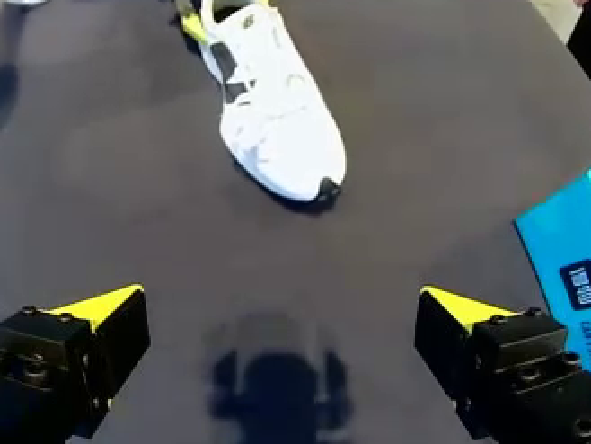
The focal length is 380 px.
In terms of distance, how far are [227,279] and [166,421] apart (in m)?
0.17

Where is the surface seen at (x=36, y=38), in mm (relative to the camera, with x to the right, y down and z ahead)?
(-416, -273, 445)

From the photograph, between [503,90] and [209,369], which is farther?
[503,90]

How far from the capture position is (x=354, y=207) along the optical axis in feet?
1.33

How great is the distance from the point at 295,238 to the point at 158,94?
0.803 ft

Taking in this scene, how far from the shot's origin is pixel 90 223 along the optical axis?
37.9 centimetres

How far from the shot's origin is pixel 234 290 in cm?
37.3

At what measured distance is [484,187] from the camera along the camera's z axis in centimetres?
42.0

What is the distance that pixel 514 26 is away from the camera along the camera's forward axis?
508mm

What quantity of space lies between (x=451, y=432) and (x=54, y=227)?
19.46 inches

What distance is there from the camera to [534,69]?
48.3cm

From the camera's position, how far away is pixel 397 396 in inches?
13.83

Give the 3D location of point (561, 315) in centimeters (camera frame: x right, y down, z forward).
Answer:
(31.1, 12.5, 35.9)

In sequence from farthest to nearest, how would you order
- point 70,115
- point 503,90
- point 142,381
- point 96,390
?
point 503,90
point 70,115
point 142,381
point 96,390

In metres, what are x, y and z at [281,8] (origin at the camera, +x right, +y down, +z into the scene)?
(-0.020, -0.305, 0.480)

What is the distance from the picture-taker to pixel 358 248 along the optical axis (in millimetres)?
392

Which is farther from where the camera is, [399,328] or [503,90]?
[503,90]

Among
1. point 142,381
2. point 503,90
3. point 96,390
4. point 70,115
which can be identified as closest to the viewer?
point 96,390

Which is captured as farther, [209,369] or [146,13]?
[146,13]

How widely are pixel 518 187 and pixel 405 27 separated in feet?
0.92

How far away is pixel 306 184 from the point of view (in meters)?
0.35

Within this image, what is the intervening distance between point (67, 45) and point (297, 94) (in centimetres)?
37.7

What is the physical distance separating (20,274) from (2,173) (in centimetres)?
14.1
